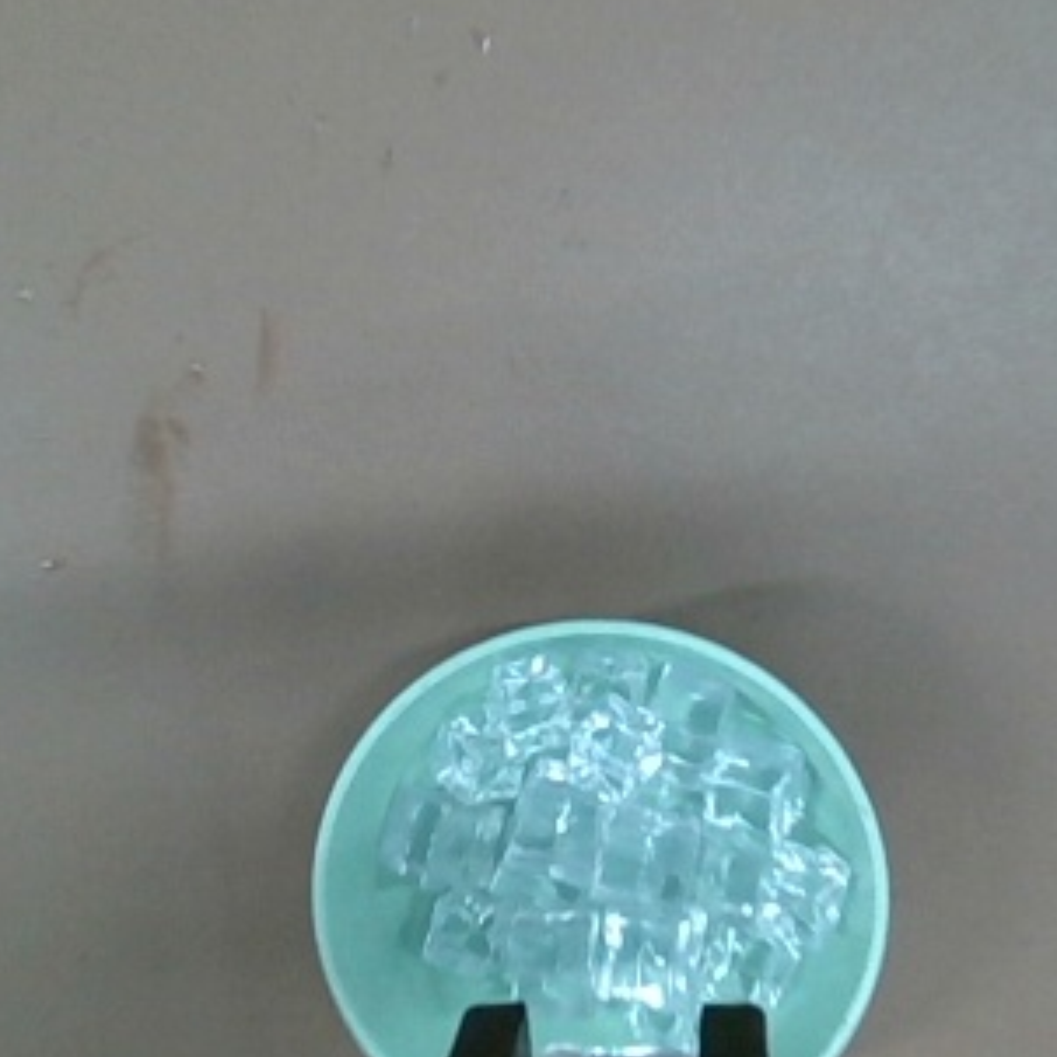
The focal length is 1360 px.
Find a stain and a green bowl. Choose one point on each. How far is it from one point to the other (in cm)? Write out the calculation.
Stain: pixel (159, 432), depth ≈ 35.3 cm
Green bowl: pixel (400, 1002), depth ≈ 33.9 cm
Offset across the image ≈ 15.9 cm
Depth offset = 35.3 - 33.9 = 1.4 cm
Total distance = √(offset across the image² + depth offset²) = √(15.9² + 1.4²) = 16.0 cm
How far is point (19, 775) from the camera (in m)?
0.366
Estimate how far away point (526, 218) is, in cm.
34.5
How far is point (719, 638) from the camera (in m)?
0.360
